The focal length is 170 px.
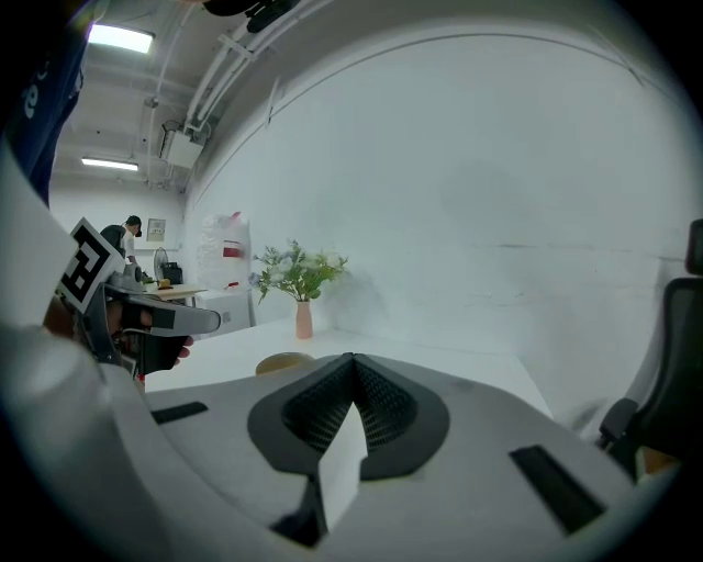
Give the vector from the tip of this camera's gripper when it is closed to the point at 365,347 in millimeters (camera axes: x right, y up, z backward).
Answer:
(41, -166, -384)

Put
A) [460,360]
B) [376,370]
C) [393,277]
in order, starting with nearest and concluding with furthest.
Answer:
[376,370], [460,360], [393,277]

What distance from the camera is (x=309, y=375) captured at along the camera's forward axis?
7.7 centimetres

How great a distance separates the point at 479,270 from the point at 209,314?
1.870 ft

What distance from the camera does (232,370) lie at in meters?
0.320

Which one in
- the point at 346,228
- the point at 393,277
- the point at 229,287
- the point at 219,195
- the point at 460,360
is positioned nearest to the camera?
the point at 460,360

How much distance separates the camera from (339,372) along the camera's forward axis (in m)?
0.089

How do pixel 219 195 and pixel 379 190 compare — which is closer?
pixel 379 190

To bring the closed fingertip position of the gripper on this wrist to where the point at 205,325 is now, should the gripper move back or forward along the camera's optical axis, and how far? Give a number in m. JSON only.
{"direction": "forward", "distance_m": 0.050}

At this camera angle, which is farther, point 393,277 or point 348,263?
point 348,263

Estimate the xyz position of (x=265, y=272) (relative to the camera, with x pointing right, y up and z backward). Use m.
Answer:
(-0.274, 0.013, -0.476)

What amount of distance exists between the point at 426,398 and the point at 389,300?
1.577 feet

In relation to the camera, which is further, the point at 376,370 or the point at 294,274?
the point at 294,274

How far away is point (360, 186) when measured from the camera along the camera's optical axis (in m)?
0.560

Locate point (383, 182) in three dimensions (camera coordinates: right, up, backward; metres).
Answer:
(0.101, 0.320, -0.516)

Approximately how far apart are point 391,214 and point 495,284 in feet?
1.223

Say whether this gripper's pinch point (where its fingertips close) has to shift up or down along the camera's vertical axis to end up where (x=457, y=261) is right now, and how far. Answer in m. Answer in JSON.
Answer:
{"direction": "up", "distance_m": 0.095}

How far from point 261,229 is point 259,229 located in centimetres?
2.8

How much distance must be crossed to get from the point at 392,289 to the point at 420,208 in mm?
267

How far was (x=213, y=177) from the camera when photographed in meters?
1.596

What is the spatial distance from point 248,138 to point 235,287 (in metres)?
1.317

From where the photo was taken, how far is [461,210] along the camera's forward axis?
1.324 ft

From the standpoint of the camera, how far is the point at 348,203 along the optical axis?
590mm

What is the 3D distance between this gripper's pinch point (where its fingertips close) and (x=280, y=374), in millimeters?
44

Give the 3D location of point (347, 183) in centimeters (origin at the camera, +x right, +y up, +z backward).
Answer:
(-2.5, 35.8, -58.9)

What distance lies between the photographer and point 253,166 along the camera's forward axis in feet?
3.243

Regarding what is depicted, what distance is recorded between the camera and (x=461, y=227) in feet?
1.340
